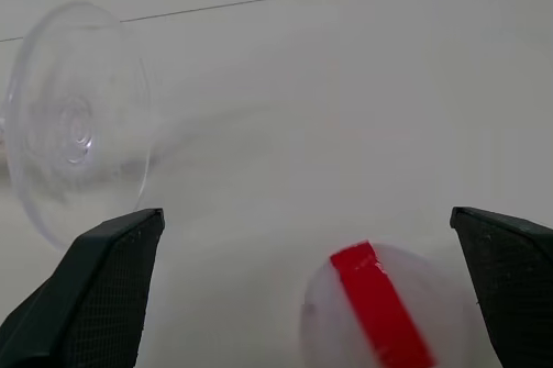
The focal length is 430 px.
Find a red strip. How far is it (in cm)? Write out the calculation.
Location: (384, 322)
Edge pixels: (358, 322), (401, 301)
Span in the image = sqrt((401 - 358)^2 + (322 - 301)^2) = 48 px
True span: about 1.1 cm
Depth = focal length * true span / span in the image = 430 * 1.1 / 48 = 9.9 cm
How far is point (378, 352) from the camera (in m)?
0.10
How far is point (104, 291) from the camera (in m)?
0.07
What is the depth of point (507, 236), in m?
0.08
